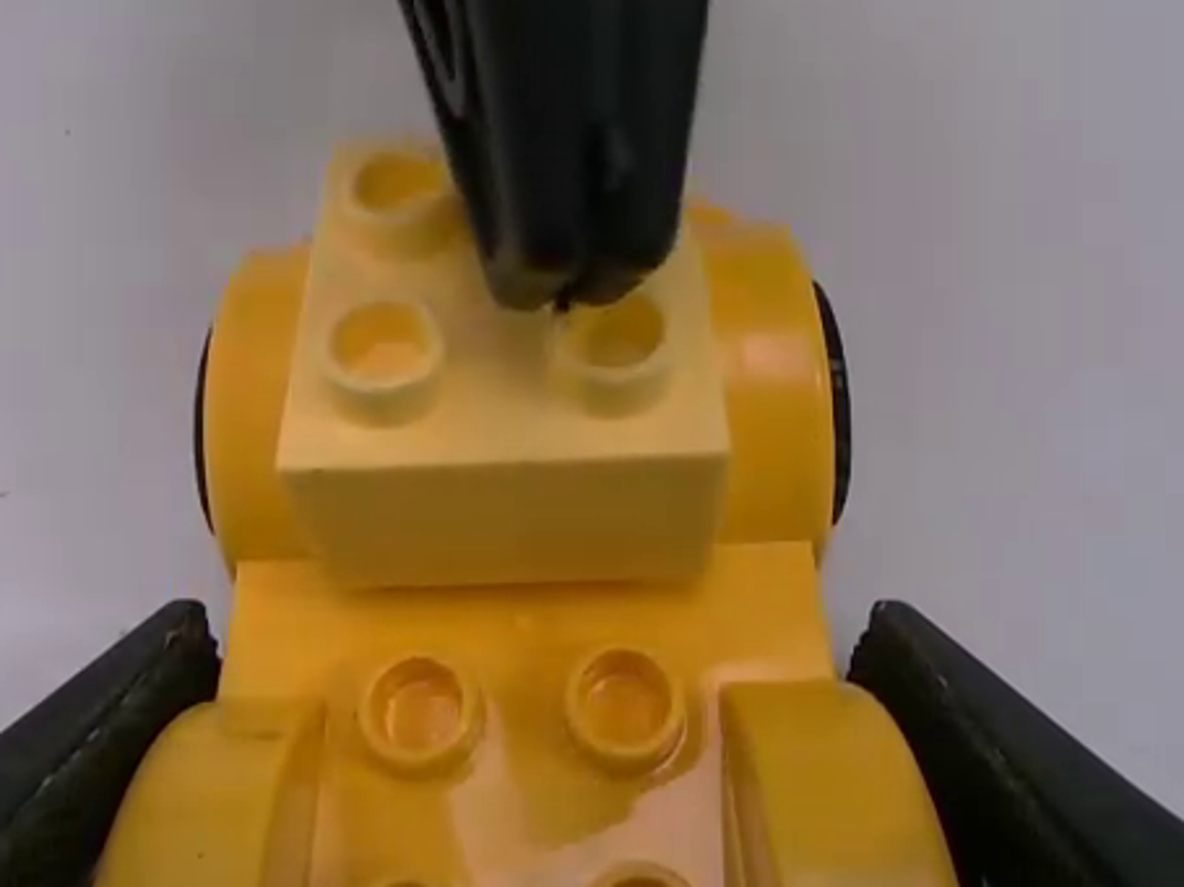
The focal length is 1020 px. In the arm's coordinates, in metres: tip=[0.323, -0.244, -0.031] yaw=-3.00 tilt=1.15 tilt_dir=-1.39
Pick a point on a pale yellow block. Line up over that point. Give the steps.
Pale yellow block: at (500, 511)
Where the gripper would land: (527, 664)
Offset right in the image ~ 0.000 m
Offset up in the image ~ 0.003 m
Image right, in the arm's axes = (cos(yaw), sin(yaw)) = (cos(-3.00), sin(-3.00)) = (-0.990, -0.141)
Image up, in the arm's axes = (-sin(yaw), cos(yaw)) = (0.141, -0.990)
Move = offset right * image right + offset up * image up = 0.000 * (-0.990, -0.141) + 0.003 * (0.141, -0.990) = (0.000, -0.003) m
New position = tip + move = (0.323, -0.244) + (0.000, -0.003) = (0.323, -0.247) m
Length of the move = sqrt(0.000**2 + (-0.003)**2) = 0.003 m
Already lined up (within 0.02 m)? 0.003 < 0.02, so yes
